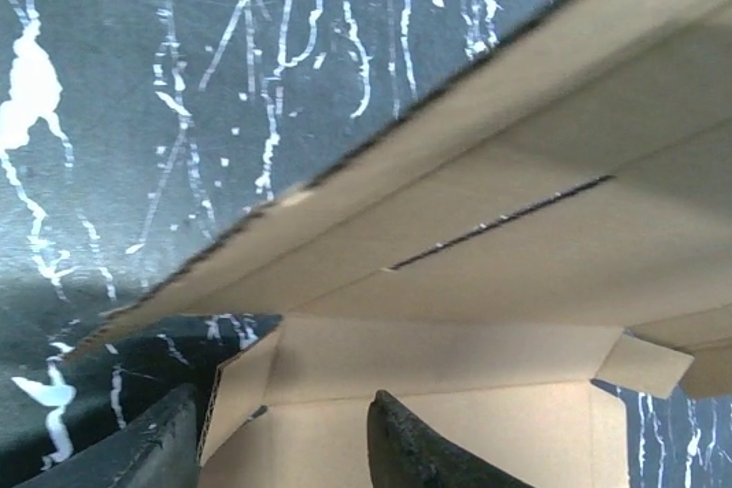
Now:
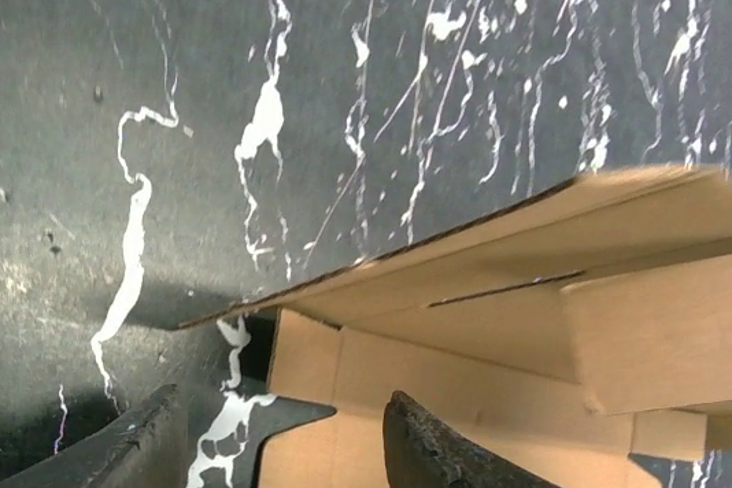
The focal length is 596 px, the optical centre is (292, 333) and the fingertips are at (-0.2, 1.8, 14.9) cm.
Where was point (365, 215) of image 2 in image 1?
[206, 192]
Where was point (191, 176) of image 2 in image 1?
out of view
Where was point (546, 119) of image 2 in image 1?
[420, 25]
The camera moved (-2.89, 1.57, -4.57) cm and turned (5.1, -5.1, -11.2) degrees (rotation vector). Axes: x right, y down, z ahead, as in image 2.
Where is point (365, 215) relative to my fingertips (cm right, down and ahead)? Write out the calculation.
In image 1: (206, 192)
Lens distortion: small
With the camera's turn undone = (206, 192) rotated by (-5.1, 5.1, 11.2) degrees = (283, 239)
Shift in x = 283 - 365 = -82 px
Pixels from centre = 283 - 292 = -9 px
Depth = (focal length × move right - pixels from centre × move ahead) / shift = (596 × (-2.89) - (-9) × (-4.57)) / (-82) = (-1722.44 - 41.13) / (-82) = -1763.57 / (-82) = 21.5 cm
Right of the camera = (x - centre x) × depth / focal length = (365 - 292) × 21.5 / 596 = 2.6 cm
Down from the camera = (y - centre y) × depth / focal length = (215 - 333) × 21.5 / 596 = -4.3 cm
From the fingertips = (right, down, depth) - fingertips = (2.6, -4.3, 21.5) - (-0.2, 1.8, 14.9) = (2.8, -6.1, 6.6) cm
Would closing now pinch that exact spot? no
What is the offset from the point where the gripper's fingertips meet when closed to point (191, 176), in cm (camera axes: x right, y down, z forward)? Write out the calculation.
In image 1: out of view, so can't triangulate
Depth by eye ≈ 17.9 cm
Right of the camera = (x - centre x) × depth / focal length = (191 - 292) × 17.9 / 596 = -3.0 cm
Down from the camera = (y - centre y) × depth / focal length = (176 - 333) × 17.9 / 596 = -4.7 cm
From the fingertips = (right, down, depth) - fingertips = (-3.0, -4.7, 17.9) - (-0.2, 1.8, 14.9) = (-2.8, -6.5, 3.0) cm
Would closing now pinch that exact spot? no
